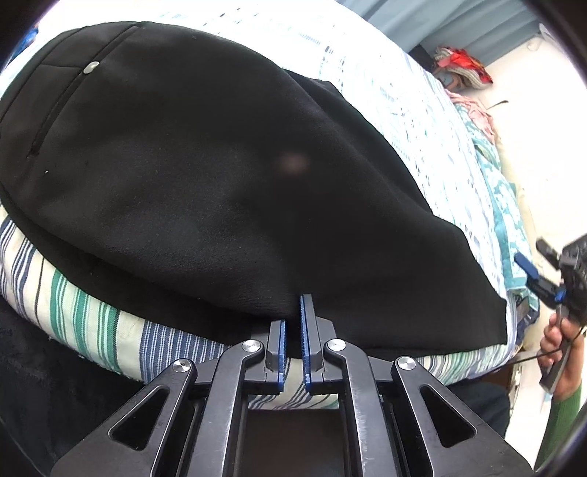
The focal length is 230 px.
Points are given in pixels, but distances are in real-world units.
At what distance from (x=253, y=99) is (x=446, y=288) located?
284 mm

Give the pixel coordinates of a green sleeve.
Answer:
(561,421)

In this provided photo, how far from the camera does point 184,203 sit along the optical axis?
0.336 ft

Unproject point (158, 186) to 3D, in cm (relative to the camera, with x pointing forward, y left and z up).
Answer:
(9.8, 6.6, 2.8)

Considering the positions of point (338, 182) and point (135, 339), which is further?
point (338, 182)

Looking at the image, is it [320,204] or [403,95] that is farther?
[403,95]

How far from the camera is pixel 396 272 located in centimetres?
17.7

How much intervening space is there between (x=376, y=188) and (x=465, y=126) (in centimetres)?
132.1

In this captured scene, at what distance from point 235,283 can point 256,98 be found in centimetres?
12.6

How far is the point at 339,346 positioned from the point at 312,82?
0.219m

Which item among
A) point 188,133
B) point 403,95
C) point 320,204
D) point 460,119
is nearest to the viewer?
point 188,133

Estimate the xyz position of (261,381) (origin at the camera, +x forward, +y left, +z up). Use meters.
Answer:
(0.068, 0.010, -0.049)

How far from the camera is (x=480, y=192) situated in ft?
1.971

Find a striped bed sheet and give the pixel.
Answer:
(91, 312)

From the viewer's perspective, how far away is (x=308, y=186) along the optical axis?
0.146 meters

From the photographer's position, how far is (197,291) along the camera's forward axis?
0.097 m

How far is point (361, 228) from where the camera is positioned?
0.532 feet

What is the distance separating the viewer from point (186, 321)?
0.096 m

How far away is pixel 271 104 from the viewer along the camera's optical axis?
141mm
